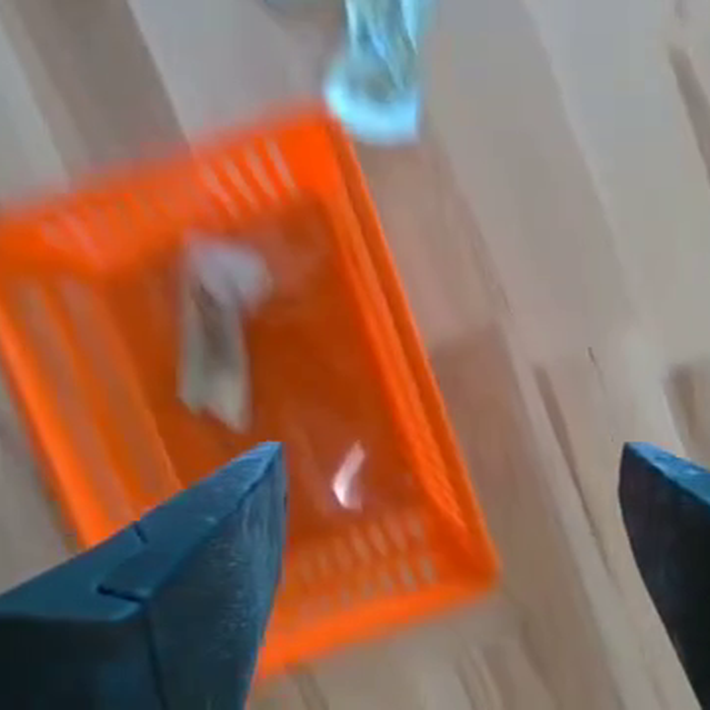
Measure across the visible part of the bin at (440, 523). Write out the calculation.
Physical size ≈ 11.1 cm
Edges: (46, 475), (420, 344)
Apparent size = sqrt((420 - 46)^2 + (475 - 344)^2) = 396 px
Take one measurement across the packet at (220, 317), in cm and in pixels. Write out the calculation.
Physical size ≈ 6.3 cm
Edges: (208, 414), (230, 239)
Apparent size = sqrt((230 - 208)^2 + (414 - 239)^2) = 176 px
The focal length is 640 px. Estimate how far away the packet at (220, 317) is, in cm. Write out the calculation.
Distance from the camera = focal length * physical size / apparent size = 640 * 6.3 / 176 = 22.9 cm
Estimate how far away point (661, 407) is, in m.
0.25
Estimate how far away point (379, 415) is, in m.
0.24
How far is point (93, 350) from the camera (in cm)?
21.8
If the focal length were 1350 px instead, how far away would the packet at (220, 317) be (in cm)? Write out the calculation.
Distance from the camera = focal length * physical size / apparent size = 1350 * 6.3 / 176 = 48.3 cm
